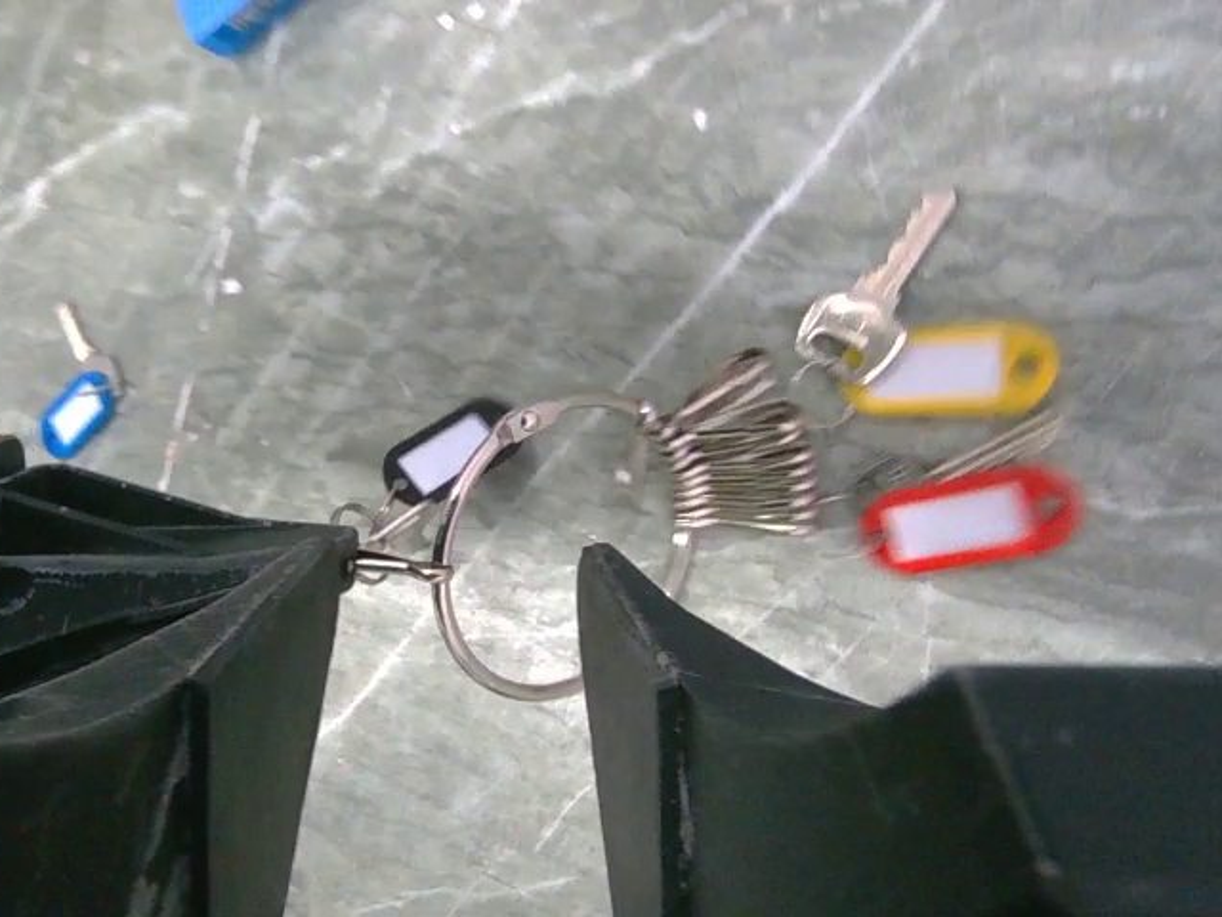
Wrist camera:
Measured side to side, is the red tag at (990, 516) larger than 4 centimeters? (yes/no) No
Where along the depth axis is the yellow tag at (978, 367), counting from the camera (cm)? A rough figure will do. Maybe 21 centimeters.
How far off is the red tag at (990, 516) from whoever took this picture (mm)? It's roughly 207 millimeters from the lens.
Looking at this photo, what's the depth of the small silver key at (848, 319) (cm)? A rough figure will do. That's 22 centimeters.
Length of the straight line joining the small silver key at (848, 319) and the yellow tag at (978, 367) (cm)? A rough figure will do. Roughly 3 centimeters.
